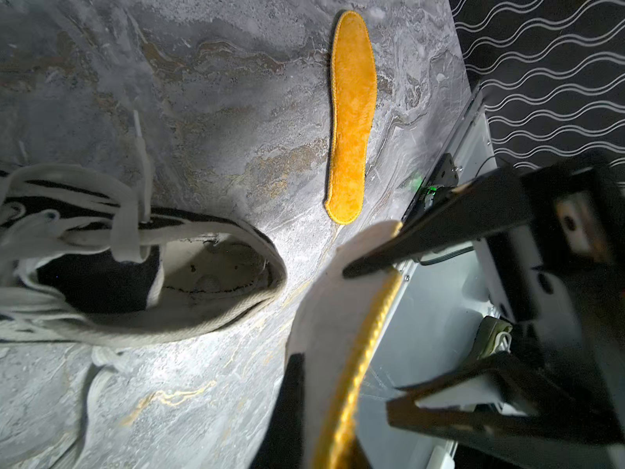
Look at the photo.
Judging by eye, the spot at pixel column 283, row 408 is 7.1 centimetres from the camera.
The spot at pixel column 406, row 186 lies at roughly 40.8 centimetres from the camera.
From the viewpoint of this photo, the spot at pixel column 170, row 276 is 20.0 centimetres away.
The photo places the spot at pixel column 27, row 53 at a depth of 15.2 centimetres.
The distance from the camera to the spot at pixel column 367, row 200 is 35.6 centimetres.
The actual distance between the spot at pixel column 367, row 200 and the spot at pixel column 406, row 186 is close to 9.3 centimetres.
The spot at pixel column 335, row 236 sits 32.8 centimetres from the camera.
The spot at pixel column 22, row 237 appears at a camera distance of 11.6 centimetres.
